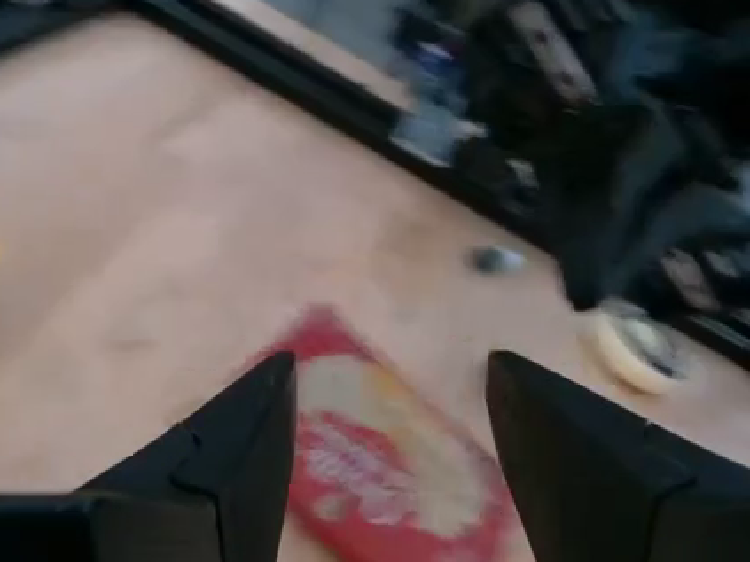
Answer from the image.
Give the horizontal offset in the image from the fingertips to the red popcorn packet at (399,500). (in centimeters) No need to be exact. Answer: Right: 2 centimeters
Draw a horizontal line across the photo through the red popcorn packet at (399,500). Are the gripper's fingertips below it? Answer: No
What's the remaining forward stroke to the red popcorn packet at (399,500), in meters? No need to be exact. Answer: Around 0.13 meters
